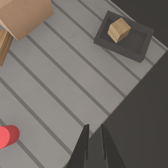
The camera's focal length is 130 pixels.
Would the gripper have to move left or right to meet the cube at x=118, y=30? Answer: right
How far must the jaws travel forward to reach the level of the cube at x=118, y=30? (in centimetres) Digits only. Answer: 11.8
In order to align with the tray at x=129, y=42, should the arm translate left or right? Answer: right
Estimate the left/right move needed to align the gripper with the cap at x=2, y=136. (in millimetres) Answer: left: 119
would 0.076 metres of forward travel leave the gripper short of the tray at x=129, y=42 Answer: yes
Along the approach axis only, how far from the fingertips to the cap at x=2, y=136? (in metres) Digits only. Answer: 0.014
